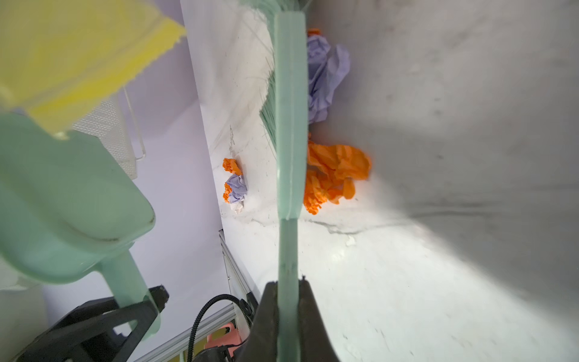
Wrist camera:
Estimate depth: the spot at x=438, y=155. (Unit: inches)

3.2 inches.

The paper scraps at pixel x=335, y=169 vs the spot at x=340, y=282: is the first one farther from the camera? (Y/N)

N.

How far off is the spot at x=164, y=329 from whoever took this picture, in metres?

0.594 metres.

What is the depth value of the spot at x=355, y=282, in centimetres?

14.1 centimetres.

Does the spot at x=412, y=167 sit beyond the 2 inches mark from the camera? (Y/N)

Y.

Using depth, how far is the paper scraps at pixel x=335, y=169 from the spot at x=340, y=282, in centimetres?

8.9 centimetres.

